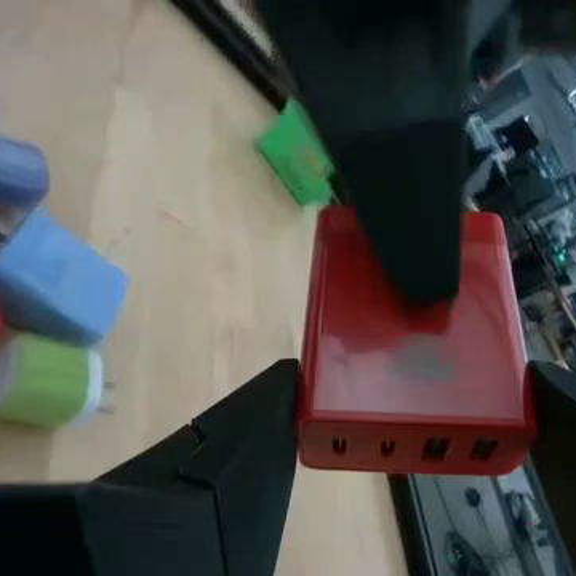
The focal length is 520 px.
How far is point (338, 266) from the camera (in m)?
0.106
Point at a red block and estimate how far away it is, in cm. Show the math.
Location: (418, 349)
Opposite edges: (303, 336), (523, 346)
Size in the image = sqrt((523 - 303)**2 + (346 - 336)**2) = 220 px
Actual size ~ 4.2 cm
Depth = focal length * actual size / size in the image = 520 * 4.2 / 220 = 9.9 cm
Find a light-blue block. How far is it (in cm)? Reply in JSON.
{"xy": [56, 284], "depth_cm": 22.6}
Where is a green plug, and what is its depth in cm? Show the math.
Location: (44, 386)
Opposite edges: (37, 426), (50, 339)
Size in the image = sqrt((50 - 37)**2 + (426 - 339)**2) = 88 px
Actual size ~ 3.5 cm
Depth = focal length * actual size / size in the image = 520 * 3.5 / 88 = 20.7 cm
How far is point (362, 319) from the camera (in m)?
0.100
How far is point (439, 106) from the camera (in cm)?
9.7
